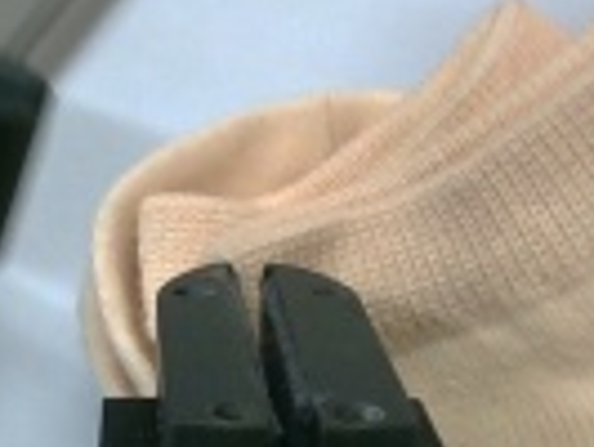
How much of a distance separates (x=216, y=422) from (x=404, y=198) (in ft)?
0.13

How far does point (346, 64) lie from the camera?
180 mm

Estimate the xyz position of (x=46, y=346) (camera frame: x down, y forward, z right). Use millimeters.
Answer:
(20, 153, -41)

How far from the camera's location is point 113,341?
0.377 ft

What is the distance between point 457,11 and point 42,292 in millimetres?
89

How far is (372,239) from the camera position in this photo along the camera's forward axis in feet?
0.35

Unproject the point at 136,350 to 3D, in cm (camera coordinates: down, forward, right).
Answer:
(1.5, 11.1, -1.9)

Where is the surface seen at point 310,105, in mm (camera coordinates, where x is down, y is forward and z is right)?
(-15, 130, 1)

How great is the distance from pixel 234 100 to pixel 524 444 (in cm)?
9.6

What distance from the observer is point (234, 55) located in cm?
18.7

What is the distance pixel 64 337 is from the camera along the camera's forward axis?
0.505 ft

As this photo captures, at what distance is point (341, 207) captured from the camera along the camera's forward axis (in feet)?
0.36

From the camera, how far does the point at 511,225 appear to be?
0.10m

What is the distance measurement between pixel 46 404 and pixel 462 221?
7.5 centimetres

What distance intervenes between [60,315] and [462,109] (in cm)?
7.8

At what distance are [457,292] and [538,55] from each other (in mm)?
28

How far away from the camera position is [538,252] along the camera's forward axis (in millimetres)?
105

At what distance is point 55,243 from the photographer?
16.7cm
